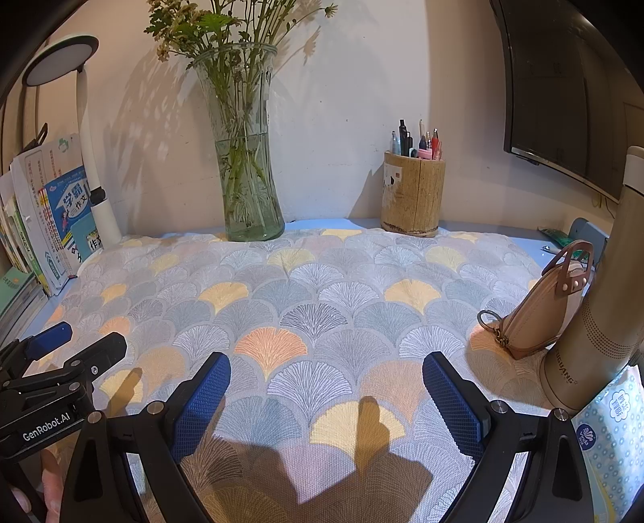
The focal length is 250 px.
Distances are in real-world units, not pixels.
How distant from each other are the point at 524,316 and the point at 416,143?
31.7 centimetres

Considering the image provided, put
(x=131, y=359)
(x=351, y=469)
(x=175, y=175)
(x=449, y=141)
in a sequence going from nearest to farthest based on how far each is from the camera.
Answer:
(x=351, y=469) → (x=131, y=359) → (x=449, y=141) → (x=175, y=175)

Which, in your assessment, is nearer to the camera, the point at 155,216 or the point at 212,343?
the point at 212,343

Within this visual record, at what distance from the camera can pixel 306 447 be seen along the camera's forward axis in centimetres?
12.6

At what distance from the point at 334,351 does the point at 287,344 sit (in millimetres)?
38

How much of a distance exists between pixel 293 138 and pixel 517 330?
383 millimetres

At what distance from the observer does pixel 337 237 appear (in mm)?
331

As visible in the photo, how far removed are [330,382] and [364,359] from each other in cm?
3.3

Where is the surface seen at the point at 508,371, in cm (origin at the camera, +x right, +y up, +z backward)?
(14.9, -6.9, -15.0)

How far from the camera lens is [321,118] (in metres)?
0.318

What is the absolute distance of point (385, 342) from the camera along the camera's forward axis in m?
0.191

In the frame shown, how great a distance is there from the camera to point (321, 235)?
0.338 m

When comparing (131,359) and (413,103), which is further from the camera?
(413,103)

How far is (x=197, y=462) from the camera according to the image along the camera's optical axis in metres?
0.111

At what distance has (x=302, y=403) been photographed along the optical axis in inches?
5.95

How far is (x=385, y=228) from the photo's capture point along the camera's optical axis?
0.363 m

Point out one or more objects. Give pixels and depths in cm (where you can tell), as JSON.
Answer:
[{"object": "beige flask", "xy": [600, 314]}, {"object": "tissue pack", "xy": [616, 435]}, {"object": "small tan leather pouch", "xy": [543, 318]}, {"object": "monitor", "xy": [572, 89]}, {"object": "wooden pen holder", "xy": [413, 197], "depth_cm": 30.6}]

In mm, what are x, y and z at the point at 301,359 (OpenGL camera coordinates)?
(-17, -56, -181)
